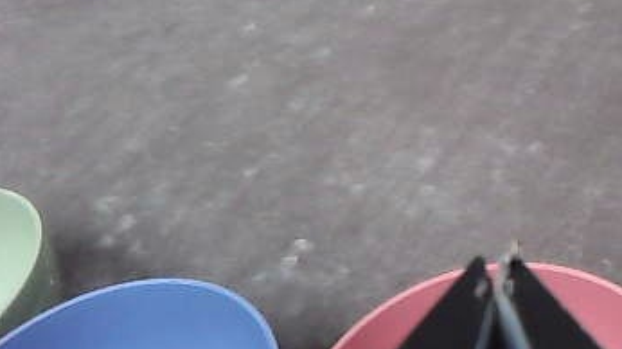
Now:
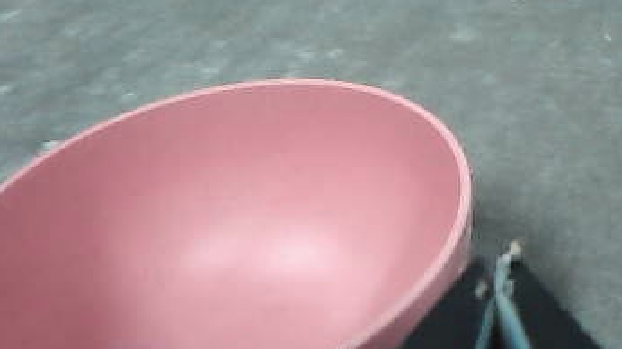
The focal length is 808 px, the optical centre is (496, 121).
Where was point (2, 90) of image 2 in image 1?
[248, 174]
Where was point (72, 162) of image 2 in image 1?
[360, 340]
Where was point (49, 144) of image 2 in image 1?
[298, 242]
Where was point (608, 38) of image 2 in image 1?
out of view
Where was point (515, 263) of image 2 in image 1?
on the gripper
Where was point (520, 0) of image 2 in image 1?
out of view
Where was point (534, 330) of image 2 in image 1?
on the gripper
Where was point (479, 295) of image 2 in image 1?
on the gripper
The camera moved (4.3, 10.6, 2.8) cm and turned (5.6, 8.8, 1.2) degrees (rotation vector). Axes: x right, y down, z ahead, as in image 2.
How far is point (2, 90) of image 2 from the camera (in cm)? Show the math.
In image 1: (248, 174)
Lens distortion: small
Corrected for the turn = (248, 174) rotated by (-5.6, -8.8, -1.2) degrees = (102, 267)
Parallax in y = 267 - 90 = 177 px
Pixels from centre = 267 - 121 = 146 px
Depth = (focal length × move down - pixels from centre × move ahead) / parallax = (808 × 10.6 - 146 × 2.8) / 177 = (8564.8 - 408.8) / 177 = 8156 / 177 = 46.1 cm
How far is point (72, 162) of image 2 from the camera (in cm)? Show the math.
In image 1: (360, 340)
Lens distortion: small
Corrected for the turn = (360, 340) rotated by (-5.6, -8.8, -1.2) degrees = (227, 443)
Parallax in y = 443 - 162 = 281 px
Pixels from centre = 443 - 121 = 322 px
Depth = (focal length × move down - pixels from centre × move ahead) / parallax = (808 × 10.6 - 322 × 2.8) / 281 = (8564.8 - 901.6) / 281 = 7663.2 / 281 = 27.3 cm
